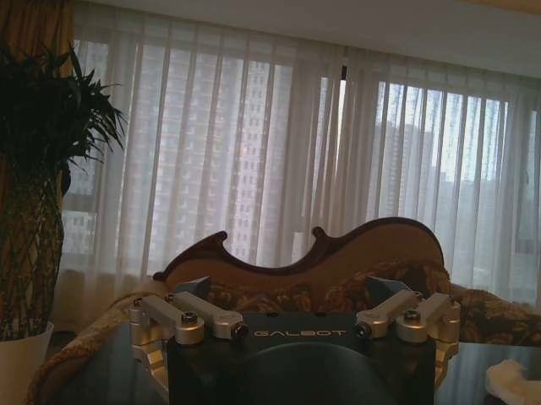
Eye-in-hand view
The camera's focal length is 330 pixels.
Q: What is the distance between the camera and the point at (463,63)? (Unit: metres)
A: 2.44 metres
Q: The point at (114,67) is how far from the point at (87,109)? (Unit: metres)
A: 0.87 metres
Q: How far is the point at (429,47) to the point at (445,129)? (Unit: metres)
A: 0.73 metres
